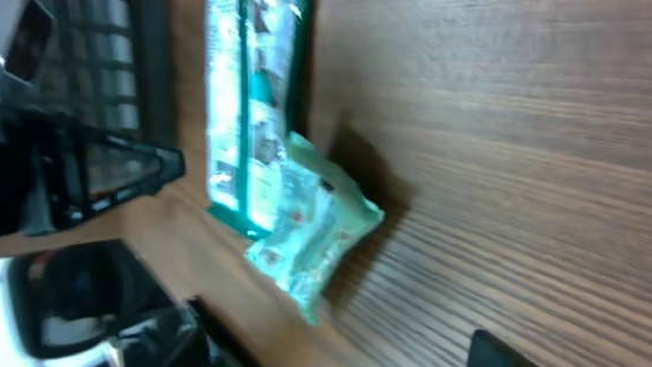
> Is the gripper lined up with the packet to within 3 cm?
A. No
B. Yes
A
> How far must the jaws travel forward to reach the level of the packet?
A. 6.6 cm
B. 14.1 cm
B
